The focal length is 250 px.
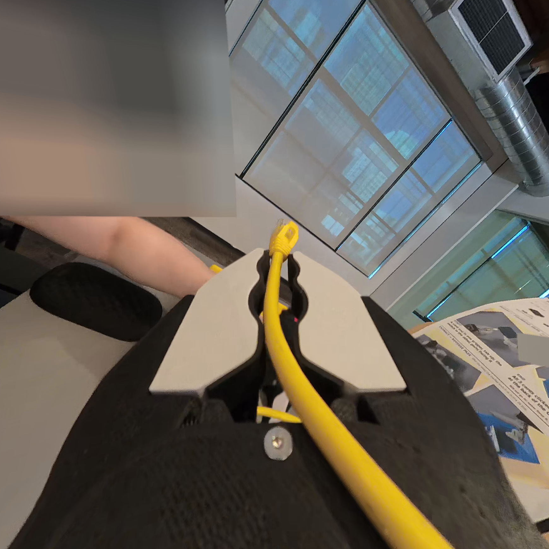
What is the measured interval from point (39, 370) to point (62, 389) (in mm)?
36

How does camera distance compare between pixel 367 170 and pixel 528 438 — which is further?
pixel 367 170

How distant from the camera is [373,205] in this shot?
3.192 metres

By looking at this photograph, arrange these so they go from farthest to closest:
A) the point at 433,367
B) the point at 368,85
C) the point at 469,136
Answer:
the point at 469,136 > the point at 368,85 > the point at 433,367

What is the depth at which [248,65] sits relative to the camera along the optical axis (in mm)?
2399

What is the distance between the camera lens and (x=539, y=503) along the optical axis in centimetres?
28.3

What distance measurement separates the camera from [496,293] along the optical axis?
4100 millimetres

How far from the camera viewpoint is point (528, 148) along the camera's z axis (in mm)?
2289

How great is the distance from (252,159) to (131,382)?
3018 mm

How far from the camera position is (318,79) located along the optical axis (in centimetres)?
250.7

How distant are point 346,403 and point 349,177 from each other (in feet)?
10.846

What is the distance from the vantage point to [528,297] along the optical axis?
4.208 m

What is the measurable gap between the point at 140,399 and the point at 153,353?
0.046 ft

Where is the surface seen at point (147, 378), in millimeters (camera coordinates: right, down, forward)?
(-33, 27, 69)

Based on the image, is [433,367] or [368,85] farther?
[368,85]

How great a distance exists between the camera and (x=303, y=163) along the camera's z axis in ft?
9.393

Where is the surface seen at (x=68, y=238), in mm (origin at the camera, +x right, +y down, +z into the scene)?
(-297, -54, 376)

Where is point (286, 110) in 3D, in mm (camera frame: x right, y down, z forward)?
(139, -1736, 2607)

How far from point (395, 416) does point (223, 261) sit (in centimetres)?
276.4

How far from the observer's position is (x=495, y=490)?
1.85 inches

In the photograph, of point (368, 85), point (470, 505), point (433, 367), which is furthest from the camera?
point (368, 85)

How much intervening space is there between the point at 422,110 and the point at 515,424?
343.5 centimetres
